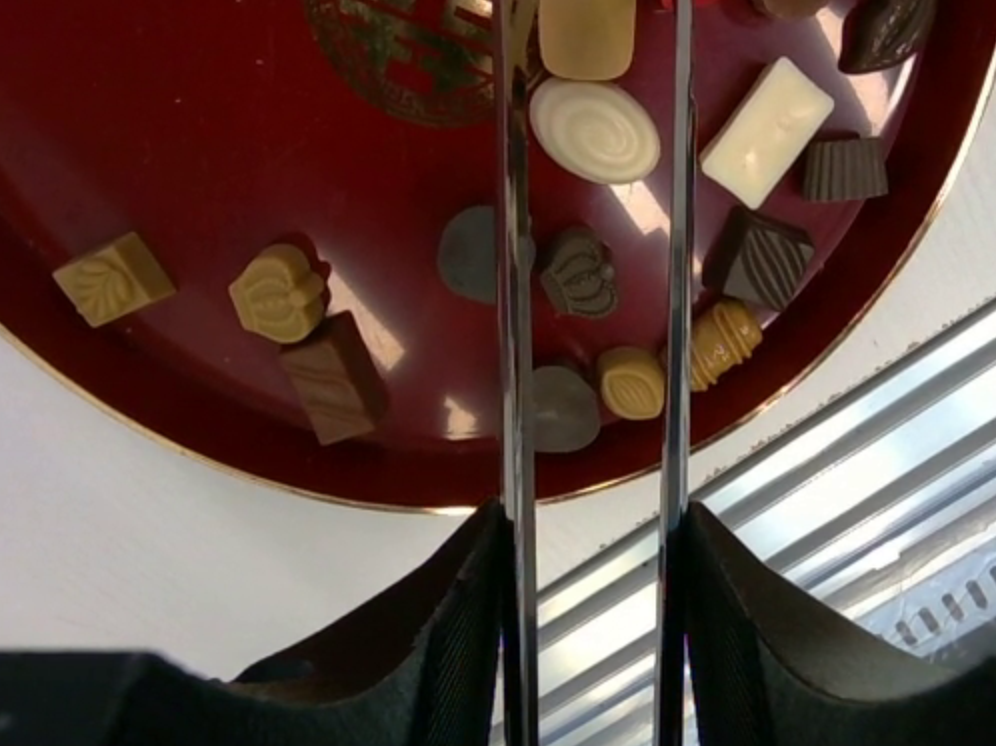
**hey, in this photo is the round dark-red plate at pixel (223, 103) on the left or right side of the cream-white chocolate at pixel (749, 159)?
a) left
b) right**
a

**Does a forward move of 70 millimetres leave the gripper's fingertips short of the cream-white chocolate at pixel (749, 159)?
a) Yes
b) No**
a

